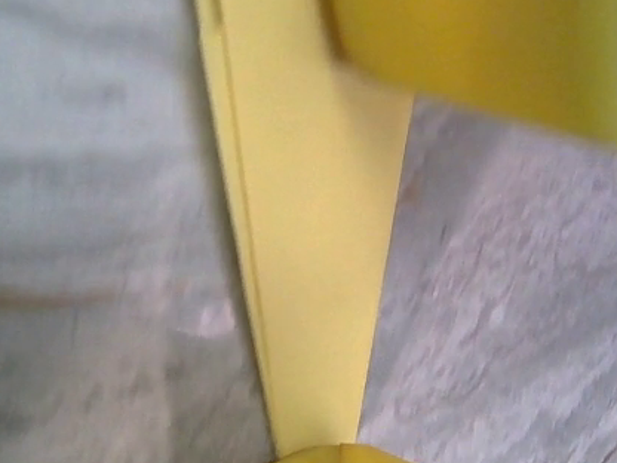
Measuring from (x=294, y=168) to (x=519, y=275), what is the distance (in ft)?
0.213

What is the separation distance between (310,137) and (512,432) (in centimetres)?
8.9

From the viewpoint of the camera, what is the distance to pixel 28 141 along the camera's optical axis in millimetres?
60

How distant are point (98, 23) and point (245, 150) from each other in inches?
0.87

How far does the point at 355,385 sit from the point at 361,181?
33 millimetres

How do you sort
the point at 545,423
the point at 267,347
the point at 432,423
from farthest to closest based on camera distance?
the point at 545,423 → the point at 432,423 → the point at 267,347

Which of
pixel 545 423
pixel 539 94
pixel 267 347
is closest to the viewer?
pixel 539 94

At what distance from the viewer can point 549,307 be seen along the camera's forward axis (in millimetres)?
132

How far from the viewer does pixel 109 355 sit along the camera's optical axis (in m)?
0.068

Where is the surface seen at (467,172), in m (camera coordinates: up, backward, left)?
(0.011, -0.106, -0.029)

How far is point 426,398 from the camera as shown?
0.108 m

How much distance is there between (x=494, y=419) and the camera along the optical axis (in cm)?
12.4

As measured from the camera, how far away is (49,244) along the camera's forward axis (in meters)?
0.063

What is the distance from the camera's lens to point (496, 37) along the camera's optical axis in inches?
2.47

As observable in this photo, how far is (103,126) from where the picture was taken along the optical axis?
0.065 m

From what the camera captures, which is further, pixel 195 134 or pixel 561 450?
pixel 561 450

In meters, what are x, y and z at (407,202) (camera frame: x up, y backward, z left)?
(0.005, -0.097, -0.016)

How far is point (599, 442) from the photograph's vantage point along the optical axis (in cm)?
16.2

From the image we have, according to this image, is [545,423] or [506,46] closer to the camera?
[506,46]

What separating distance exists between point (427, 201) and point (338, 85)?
28 millimetres

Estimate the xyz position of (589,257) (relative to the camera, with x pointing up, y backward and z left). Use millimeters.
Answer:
(-6, -142, -70)

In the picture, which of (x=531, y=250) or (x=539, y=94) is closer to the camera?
(x=539, y=94)

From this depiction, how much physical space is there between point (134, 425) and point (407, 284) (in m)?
0.050
